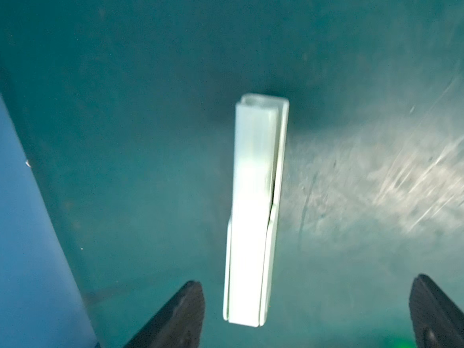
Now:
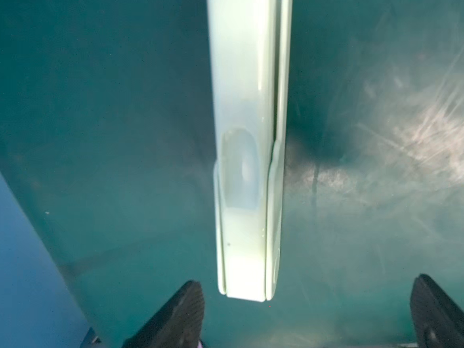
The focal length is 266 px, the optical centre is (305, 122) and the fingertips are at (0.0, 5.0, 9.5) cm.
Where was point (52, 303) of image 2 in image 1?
[71, 325]
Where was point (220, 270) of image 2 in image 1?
[225, 300]
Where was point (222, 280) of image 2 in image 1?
[226, 308]
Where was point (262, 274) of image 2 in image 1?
[257, 304]
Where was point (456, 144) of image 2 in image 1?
[403, 208]
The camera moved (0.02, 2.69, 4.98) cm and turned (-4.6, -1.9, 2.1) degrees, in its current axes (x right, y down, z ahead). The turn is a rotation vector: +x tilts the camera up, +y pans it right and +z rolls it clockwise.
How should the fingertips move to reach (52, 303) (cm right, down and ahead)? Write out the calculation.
Same point in image 1: (71, 325)
Lens distortion: small
Corrected for the turn = (71, 325) rotated by (4.6, 1.9, -2.1) degrees = (105, 296)
Parallax in x = 105 - 52 = 53 px
Pixels from centre = 105 - 305 = -200 px
Depth = (focal length * move right - pixels from centre * move ahead) / parallax = (266 * 0.02 - (-200) * 4.98) / 53 = (5.32 - (-996)) / 53 = 1001.32 / 53 = 18.9 cm
Right of the camera ~ -18.1 cm
Down from the camera ~ 12.1 cm
Offset = (right, down, depth) - fingertips = (-18.1, 12.1, 18.9) - (0.0, 5.0, 9.5) = (-18.1, 7.1, 9.4) cm
Would closing now pinch that exact spot? no
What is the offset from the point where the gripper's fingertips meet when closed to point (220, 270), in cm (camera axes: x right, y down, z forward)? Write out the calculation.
Same point in image 1: (225, 300)
Lens distortion: small
Corrected for the turn = (225, 300) rotated by (4.6, 1.9, -2.1) degrees = (244, 272)
Parallax in x = 244 - 220 = 24 px
Pixels from centre = 244 - 305 = -61 px
Depth = (focal length * move right - pixels from centre * move ahead) / parallax = (266 * 0.02 - (-61) * 4.98) / 24 = (5.32 - (-303.78)) / 24 = 309.1 / 24 = 12.9 cm
Right of the camera ~ -4.1 cm
Down from the camera ~ 6.7 cm
Offset = (right, down, depth) - fingertips = (-4.1, 6.7, 12.9) - (0.0, 5.0, 9.5) = (-4.1, 1.7, 3.4) cm
Would closing now pinch that exact spot? no
